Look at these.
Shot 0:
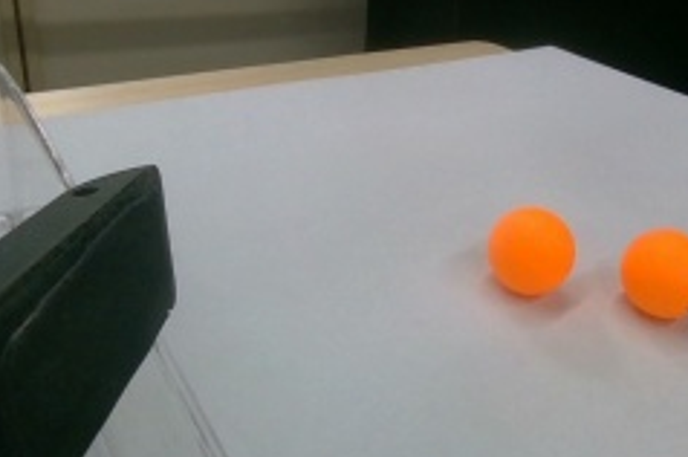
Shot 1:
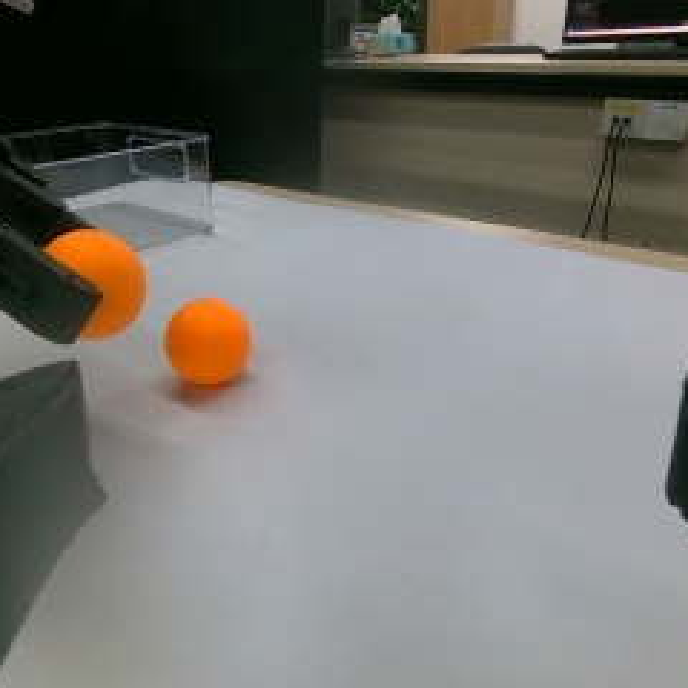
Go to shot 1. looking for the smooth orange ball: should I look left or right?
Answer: left
